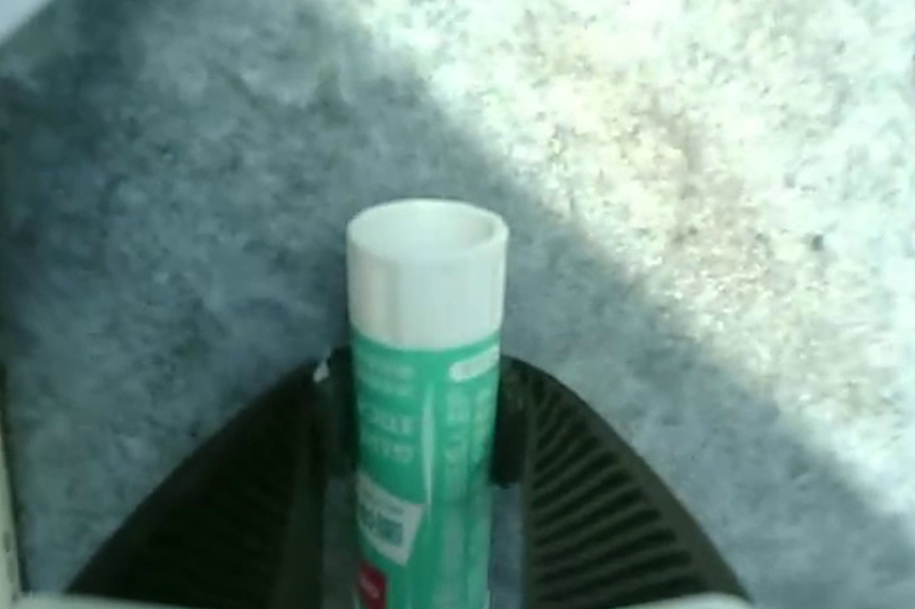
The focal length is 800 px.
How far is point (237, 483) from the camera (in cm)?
9.4
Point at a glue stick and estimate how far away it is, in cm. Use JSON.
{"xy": [422, 259], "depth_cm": 9.9}
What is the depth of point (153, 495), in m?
0.09
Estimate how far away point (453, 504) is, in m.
0.11
